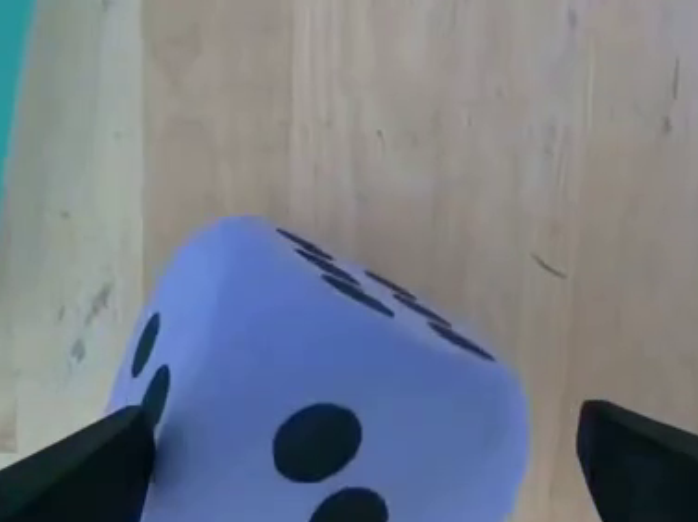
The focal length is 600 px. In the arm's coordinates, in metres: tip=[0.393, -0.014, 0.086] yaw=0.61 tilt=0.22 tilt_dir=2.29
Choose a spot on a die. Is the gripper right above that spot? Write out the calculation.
Die: pixel (334, 406)
Where the gripper would land: (363, 421)
Error right in the image ≈ -0.005 m
Error up in the image ≈ 0.003 m
Image right, in the arm's axes = (cos(yaw), sin(yaw)) = (cos(0.61), sin(0.61)) = (0.820, 0.573)
Image up, in the arm's axes = (-sin(yaw), cos(yaw)) = (-0.573, 0.820)
Move = error right × image right + error up × image up = -0.005 × (0.820, 0.573) + 0.003 × (-0.573, 0.820) = (-0.006, 0.000) m
New position = tip + move = (0.393, -0.014) + (-0.006, 0.000) = (0.387, -0.014) m
Length of the move = √((-0.006)² + 0.000²) = 0.006 m
Lined up (within 0.02 m)? 0.006 < 0.02, so yes
